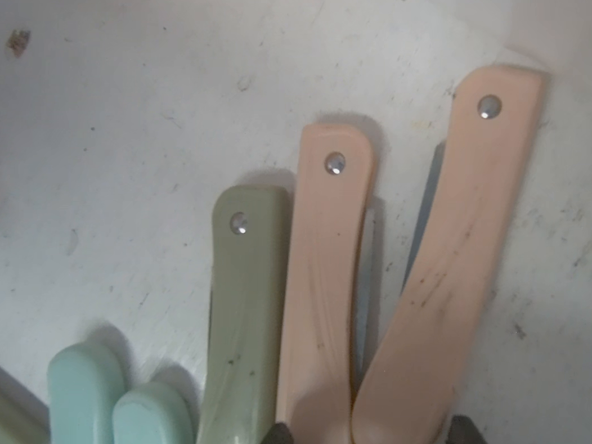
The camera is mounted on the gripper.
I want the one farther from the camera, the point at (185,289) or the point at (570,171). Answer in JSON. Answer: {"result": "point at (185,289)"}
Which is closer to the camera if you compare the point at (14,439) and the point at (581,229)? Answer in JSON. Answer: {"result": "point at (581,229)"}
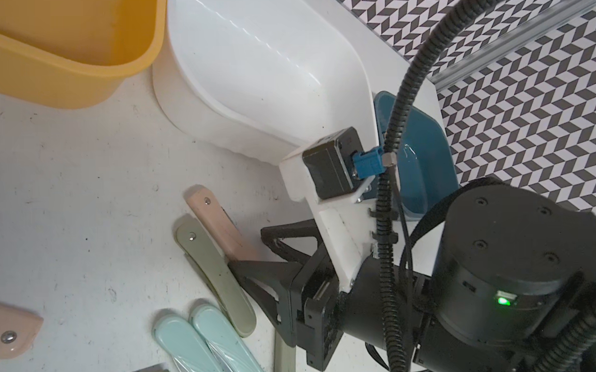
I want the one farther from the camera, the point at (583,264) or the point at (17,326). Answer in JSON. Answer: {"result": "point at (17,326)"}
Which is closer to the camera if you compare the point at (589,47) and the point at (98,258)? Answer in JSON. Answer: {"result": "point at (98,258)"}
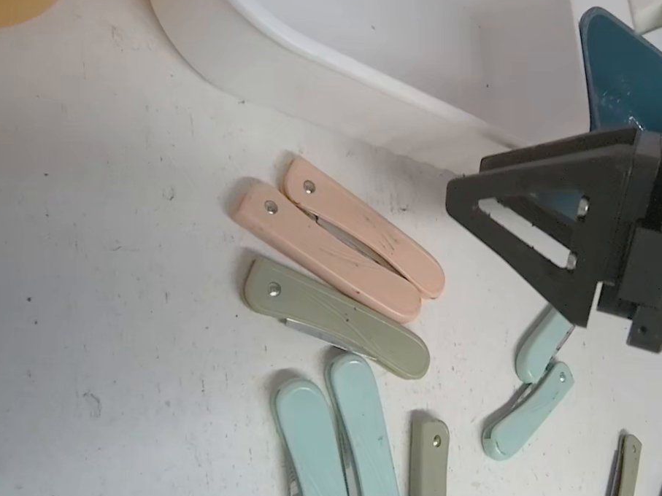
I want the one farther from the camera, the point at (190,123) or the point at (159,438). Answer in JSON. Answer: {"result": "point at (190,123)"}
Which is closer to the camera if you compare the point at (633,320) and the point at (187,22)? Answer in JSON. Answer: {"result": "point at (633,320)"}
